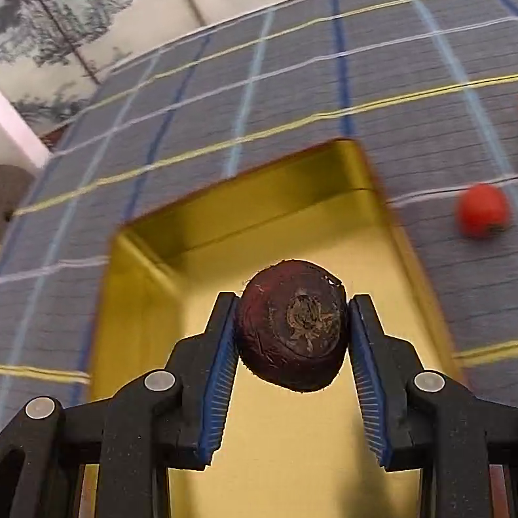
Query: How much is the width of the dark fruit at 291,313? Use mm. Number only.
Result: 30
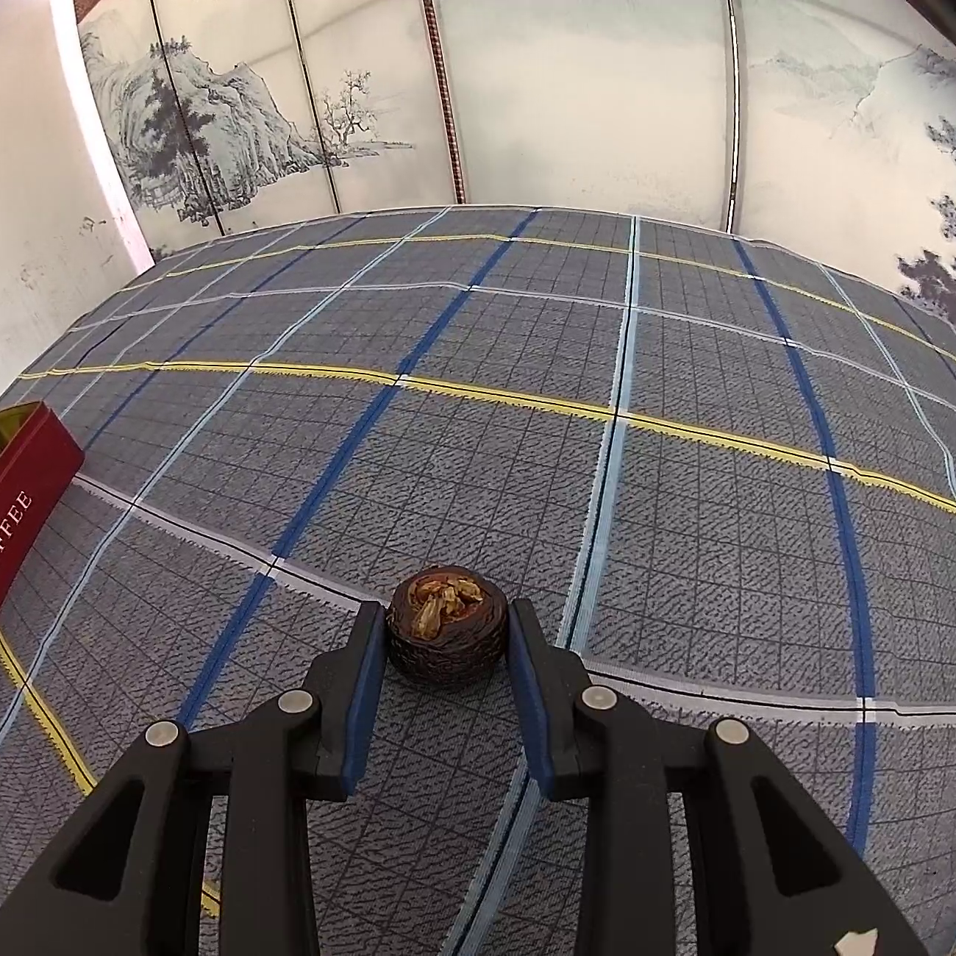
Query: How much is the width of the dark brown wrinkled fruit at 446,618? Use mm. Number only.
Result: 31
